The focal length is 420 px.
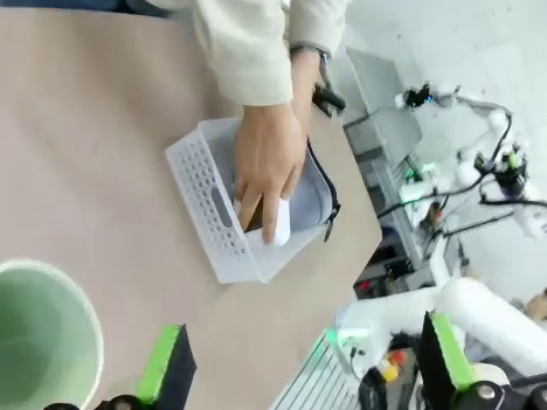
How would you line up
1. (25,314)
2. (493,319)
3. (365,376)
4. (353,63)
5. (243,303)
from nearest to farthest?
1. (25,314)
2. (243,303)
3. (493,319)
4. (365,376)
5. (353,63)

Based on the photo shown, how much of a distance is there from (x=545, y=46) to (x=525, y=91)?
371 millimetres

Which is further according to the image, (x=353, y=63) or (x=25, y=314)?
(x=353, y=63)

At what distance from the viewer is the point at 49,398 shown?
0.21 m

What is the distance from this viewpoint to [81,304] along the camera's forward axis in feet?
0.72

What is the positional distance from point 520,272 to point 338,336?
2.86 m

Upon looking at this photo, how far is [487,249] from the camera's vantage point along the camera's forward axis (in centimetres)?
326.5

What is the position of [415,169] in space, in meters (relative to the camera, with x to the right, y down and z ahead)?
(0.863, -0.216, 2.463)

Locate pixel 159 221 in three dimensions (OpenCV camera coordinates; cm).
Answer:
(-13.9, 2.0, 50.0)

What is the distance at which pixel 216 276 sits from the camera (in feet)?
1.83

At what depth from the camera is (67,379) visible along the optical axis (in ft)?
0.73

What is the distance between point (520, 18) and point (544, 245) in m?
1.82

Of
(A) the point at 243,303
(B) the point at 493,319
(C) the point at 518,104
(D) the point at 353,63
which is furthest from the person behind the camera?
(C) the point at 518,104

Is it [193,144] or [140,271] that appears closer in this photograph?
[140,271]

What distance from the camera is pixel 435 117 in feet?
10.28

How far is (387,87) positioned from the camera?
2408mm

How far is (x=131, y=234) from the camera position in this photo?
1.505 feet

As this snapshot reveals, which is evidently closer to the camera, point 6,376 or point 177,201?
point 6,376

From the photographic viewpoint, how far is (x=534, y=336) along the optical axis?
760mm

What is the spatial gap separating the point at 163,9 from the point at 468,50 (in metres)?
2.73

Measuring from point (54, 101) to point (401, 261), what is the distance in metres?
2.00

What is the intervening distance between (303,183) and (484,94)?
2.63 meters

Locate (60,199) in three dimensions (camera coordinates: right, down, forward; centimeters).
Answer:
(-21.5, -0.7, 39.0)
